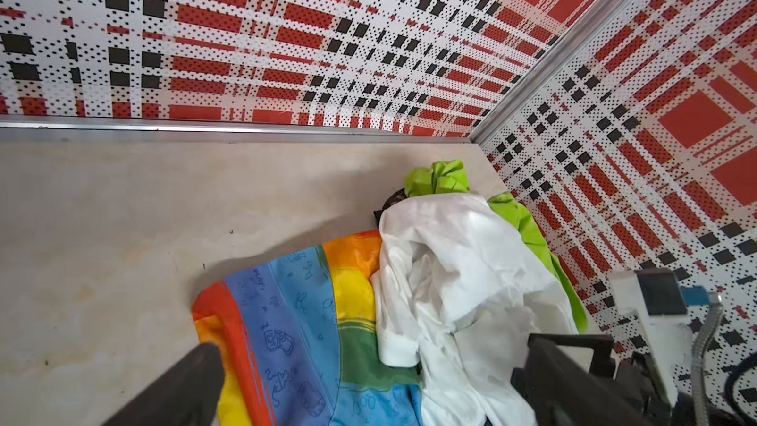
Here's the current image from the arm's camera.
<question>Which is closest to the pincers, the green cloth at <441, 179> or the white cloth at <466, 291>?
1) the green cloth
2) the white cloth</question>
<answer>2</answer>
